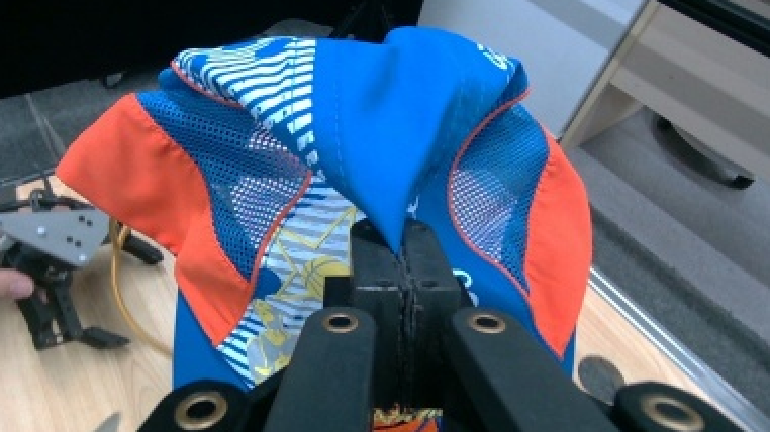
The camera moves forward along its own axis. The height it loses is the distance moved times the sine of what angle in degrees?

Around 50 deg.

